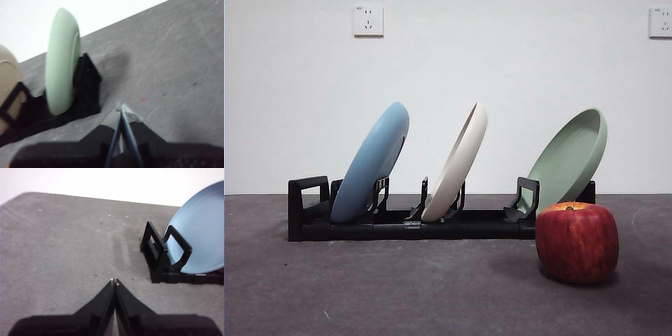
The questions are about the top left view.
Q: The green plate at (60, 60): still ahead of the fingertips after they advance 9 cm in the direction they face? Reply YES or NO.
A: YES
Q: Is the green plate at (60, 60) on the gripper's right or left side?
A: left
